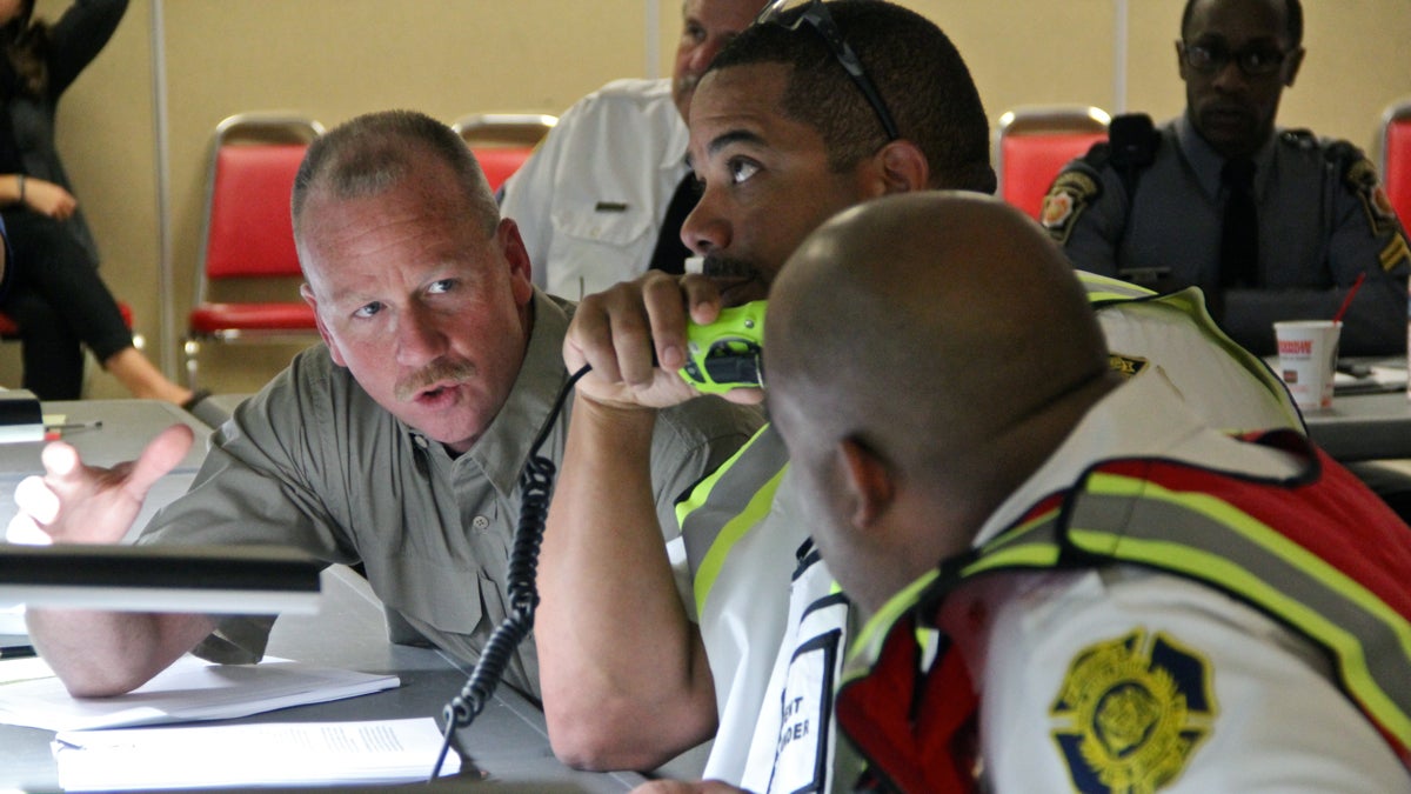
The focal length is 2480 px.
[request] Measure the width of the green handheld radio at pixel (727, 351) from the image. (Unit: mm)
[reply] It's about 63 mm across.
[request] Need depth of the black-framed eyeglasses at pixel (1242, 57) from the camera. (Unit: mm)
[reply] 3468 mm, roughly.
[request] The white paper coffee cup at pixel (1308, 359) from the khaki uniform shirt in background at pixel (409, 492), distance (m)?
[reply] I'd say 1.115 m.
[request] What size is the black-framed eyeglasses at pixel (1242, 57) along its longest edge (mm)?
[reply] My estimate is 144 mm.
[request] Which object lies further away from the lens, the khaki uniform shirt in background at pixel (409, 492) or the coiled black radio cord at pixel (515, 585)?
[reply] Probably the khaki uniform shirt in background.
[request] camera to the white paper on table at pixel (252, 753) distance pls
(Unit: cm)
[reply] 173.4 cm, roughly.
